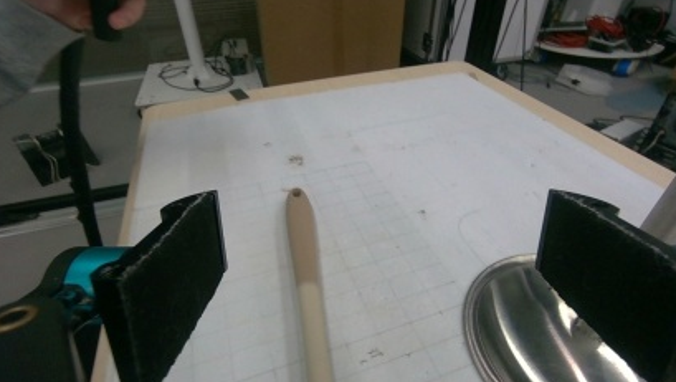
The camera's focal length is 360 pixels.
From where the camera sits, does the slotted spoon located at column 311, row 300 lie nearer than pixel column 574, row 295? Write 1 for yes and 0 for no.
0
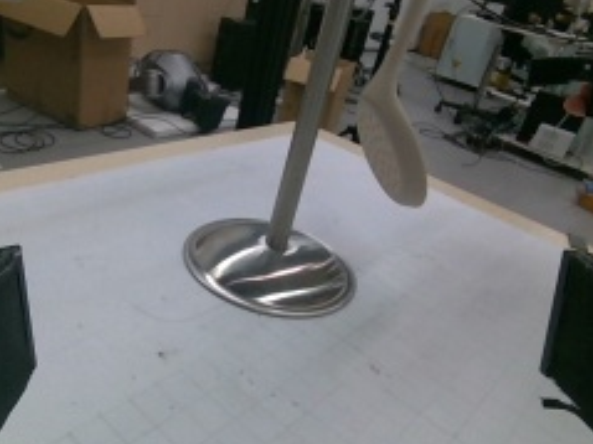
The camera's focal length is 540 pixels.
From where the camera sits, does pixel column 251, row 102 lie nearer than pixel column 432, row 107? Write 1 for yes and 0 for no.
1
